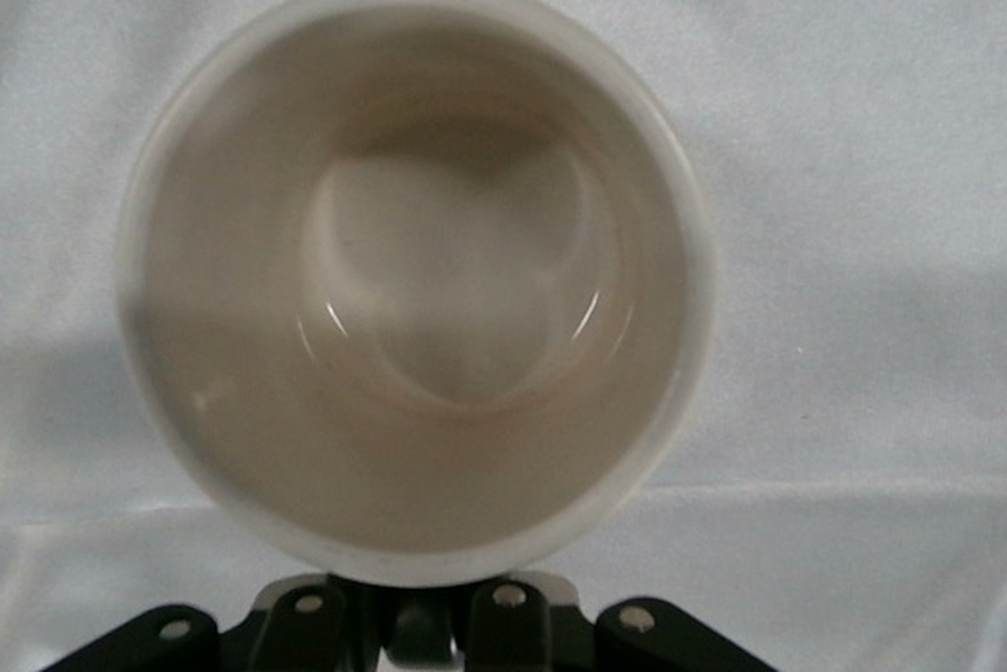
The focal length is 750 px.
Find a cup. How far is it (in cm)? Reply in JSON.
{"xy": [415, 260], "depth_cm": 19.4}
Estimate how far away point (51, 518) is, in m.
0.238
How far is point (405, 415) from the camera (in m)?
0.186
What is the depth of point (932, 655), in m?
0.219
